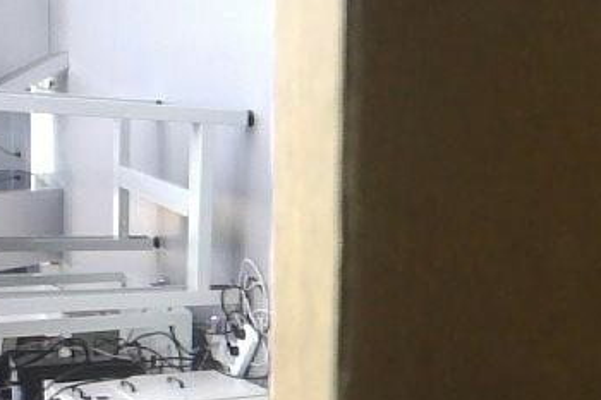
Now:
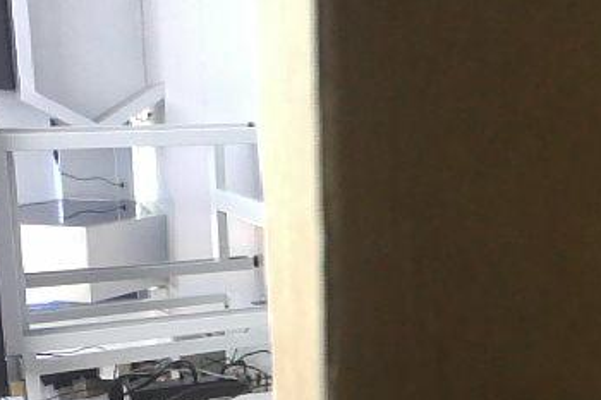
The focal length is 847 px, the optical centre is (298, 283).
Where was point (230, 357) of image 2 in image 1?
[125, 338]
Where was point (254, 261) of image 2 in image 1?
[155, 242]
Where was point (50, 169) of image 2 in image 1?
out of view
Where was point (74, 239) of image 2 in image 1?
out of view
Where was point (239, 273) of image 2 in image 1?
[138, 253]
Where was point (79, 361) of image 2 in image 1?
out of view
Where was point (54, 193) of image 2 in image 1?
out of view
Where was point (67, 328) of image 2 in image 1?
out of view
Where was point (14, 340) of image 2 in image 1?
out of view
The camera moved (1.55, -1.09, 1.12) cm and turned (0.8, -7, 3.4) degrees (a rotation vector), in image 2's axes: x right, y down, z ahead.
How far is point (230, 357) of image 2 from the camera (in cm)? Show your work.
In image 1: (125, 338)
Lens distortion: small
Corrected for the turn = (125, 338) rotated by (-0.8, 7, -3.4) degrees = (234, 356)
Shift in x = 234 - 230 = 4 px, too small to triangulate
Depth by eye ≈ 309.0 cm
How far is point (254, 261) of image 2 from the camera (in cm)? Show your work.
In image 1: (155, 242)
Lens distortion: small
Corrected for the turn = (155, 242) rotated by (-0.8, 7, -3.4) degrees = (258, 260)
Shift in x = 258 - 254 = 4 px, too small to triangulate
Depth by eye ≈ 359.3 cm
